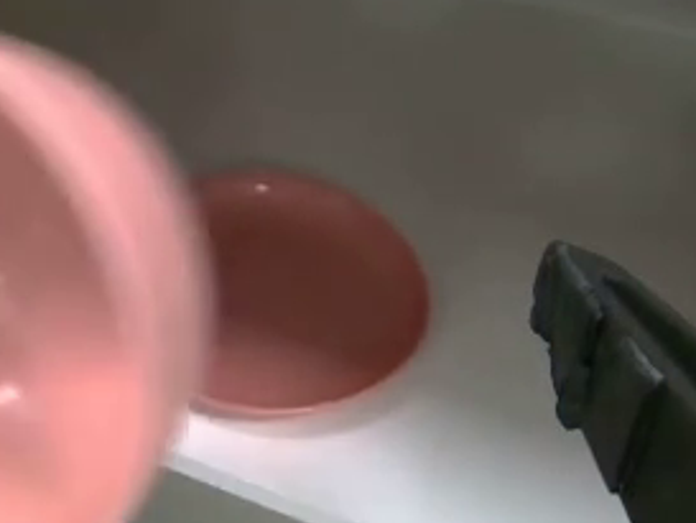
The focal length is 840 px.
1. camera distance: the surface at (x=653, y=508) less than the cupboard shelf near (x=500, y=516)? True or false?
True.
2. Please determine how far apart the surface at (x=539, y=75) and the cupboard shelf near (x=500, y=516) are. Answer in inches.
12.9 in.
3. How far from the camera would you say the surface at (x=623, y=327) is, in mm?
109 mm.
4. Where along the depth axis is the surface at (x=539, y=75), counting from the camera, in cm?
59.2 cm.
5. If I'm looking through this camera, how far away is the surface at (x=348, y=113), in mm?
537 mm.
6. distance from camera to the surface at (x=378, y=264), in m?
0.432 m.
